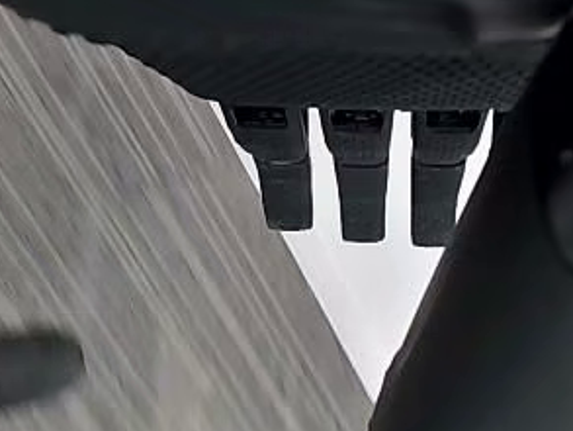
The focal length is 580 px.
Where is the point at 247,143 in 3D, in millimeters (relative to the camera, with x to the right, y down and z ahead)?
(-8, -15, 130)

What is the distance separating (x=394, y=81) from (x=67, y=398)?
0.570 m

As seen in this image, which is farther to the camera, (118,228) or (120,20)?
(118,228)

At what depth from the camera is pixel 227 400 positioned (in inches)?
24.46

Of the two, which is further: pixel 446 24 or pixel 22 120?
pixel 22 120

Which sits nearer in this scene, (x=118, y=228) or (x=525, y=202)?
(x=525, y=202)

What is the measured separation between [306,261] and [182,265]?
0.128 meters

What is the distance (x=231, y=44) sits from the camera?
2.75 inches

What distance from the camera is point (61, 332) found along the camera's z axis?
1.906ft

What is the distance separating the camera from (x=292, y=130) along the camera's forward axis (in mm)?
122

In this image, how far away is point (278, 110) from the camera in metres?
0.115

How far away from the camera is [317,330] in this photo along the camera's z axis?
0.670 meters

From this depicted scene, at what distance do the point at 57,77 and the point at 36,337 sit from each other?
0.803 feet

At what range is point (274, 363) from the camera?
2.118 feet

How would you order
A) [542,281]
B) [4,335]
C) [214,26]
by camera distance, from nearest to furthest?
[542,281] → [214,26] → [4,335]

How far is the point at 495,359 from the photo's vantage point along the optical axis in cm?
4.6

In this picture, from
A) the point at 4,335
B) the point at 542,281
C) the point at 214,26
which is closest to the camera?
the point at 542,281

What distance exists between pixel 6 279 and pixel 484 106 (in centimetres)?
56.9

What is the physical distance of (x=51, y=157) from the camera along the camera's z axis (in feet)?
1.983

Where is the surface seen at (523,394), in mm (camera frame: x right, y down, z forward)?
(20, 15, 45)

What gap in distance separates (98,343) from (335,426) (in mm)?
268

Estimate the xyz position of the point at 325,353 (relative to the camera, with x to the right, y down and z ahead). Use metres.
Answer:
(0.044, 0.159, 0.668)

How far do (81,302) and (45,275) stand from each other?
0.038 meters
